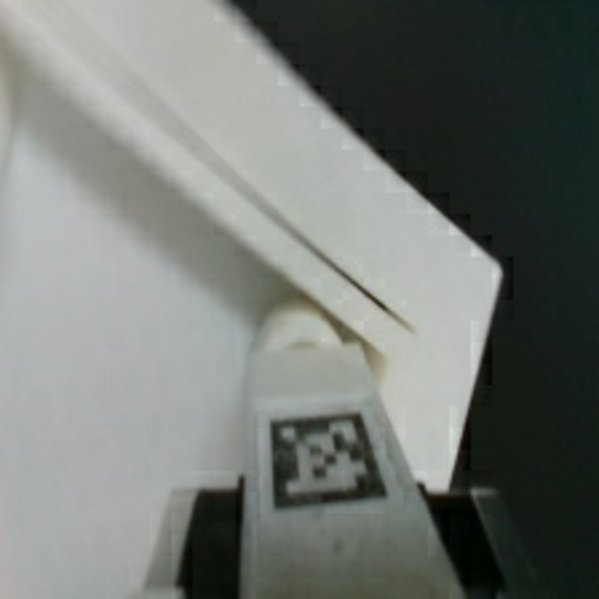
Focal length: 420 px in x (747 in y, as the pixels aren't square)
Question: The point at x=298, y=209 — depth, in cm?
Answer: 11.4 centimetres

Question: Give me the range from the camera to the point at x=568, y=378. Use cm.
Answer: 16.1 centimetres

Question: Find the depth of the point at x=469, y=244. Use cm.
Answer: 12.2 centimetres

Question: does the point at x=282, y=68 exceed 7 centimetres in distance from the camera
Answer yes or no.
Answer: yes

